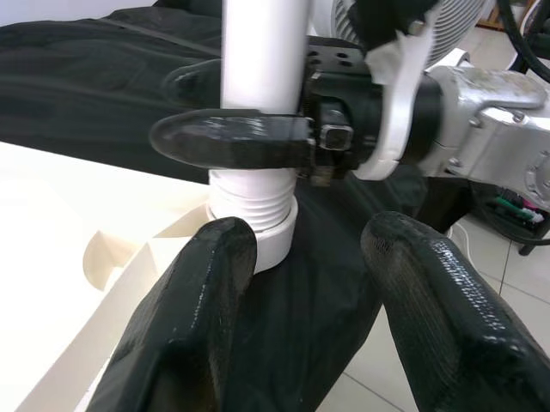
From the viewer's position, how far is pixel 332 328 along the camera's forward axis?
0.212 m

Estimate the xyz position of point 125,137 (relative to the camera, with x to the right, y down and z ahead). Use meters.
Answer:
(-0.151, -0.062, 0.336)

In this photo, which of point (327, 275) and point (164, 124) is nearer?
point (164, 124)

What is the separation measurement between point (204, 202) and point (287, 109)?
90mm

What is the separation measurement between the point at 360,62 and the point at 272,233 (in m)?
0.107

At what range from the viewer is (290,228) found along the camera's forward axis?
8.93 inches

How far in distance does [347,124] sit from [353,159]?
28 mm

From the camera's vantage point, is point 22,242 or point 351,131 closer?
point 351,131

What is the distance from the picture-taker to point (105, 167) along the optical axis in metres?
0.234

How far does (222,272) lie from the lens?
0.232ft

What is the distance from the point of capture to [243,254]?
0.306 feet

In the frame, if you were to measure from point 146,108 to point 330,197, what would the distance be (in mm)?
232

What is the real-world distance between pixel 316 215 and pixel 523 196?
0.447ft

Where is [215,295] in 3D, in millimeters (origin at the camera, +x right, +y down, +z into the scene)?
(-12, 18, 65)

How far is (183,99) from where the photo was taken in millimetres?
205

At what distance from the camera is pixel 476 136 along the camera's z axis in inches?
7.06

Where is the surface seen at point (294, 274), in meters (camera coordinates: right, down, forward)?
(0.009, 0.049, 0.236)

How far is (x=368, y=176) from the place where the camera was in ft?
0.617

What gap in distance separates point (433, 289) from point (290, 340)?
0.154 m

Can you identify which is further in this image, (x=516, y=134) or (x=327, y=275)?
(x=327, y=275)

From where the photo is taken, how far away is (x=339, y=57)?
176 mm
